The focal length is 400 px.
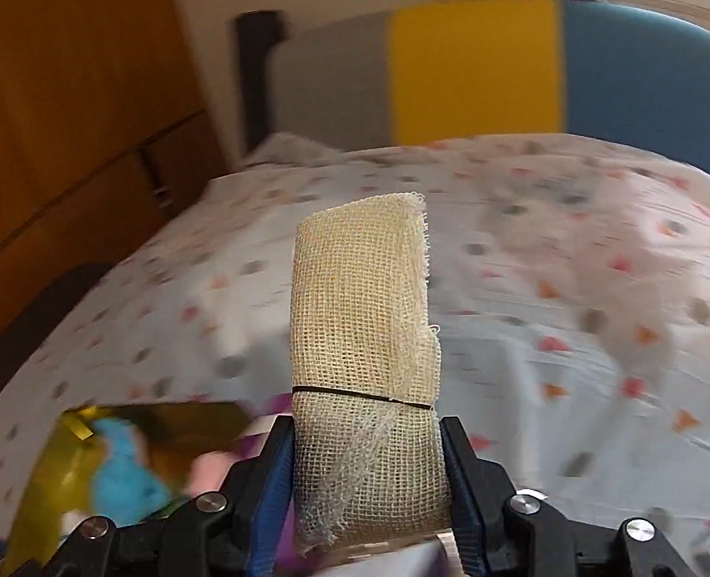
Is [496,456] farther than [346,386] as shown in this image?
Yes

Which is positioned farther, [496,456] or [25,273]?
[25,273]

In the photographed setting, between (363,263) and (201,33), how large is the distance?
1568 millimetres

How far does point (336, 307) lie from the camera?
126mm

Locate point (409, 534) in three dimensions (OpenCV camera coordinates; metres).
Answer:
(0.015, 0.068, 0.095)

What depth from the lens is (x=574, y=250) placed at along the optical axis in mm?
480

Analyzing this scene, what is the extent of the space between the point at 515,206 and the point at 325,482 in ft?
2.051

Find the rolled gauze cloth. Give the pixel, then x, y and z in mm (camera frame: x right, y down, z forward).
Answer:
[363, 359], at (2, 21, 118)

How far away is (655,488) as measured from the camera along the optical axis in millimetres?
238

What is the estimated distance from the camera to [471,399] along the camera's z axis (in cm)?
35.8

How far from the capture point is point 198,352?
1.580 feet

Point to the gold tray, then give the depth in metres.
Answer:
(42, 490), 0.312 metres

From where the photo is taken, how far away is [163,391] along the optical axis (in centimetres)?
44.3

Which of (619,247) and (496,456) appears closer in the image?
(496,456)

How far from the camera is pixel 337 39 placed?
0.864m

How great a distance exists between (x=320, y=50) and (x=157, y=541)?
1.065 meters

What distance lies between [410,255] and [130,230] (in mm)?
1333

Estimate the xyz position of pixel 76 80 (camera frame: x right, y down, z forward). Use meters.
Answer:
(-0.857, -0.660, 0.896)

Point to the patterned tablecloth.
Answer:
[605, 320]

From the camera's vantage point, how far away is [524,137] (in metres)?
0.732
